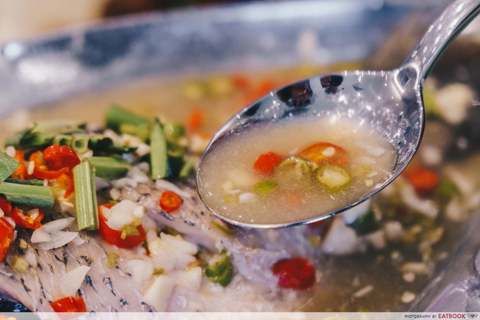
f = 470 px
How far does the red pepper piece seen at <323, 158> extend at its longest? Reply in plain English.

The true length of the red pepper piece seen at <323, 158>, not its pixel size, is 1.5 centimetres.

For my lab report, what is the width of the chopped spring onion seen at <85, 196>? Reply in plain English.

Edge to edge, the chopped spring onion seen at <85, 196> spans 0.6 centimetres.

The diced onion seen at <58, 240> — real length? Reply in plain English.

End to end, the diced onion seen at <58, 240> spans about 1.2 centimetres.

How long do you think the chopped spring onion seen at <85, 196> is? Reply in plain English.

Taking its longest dimension, the chopped spring onion seen at <85, 196> measures about 1.9 centimetres.

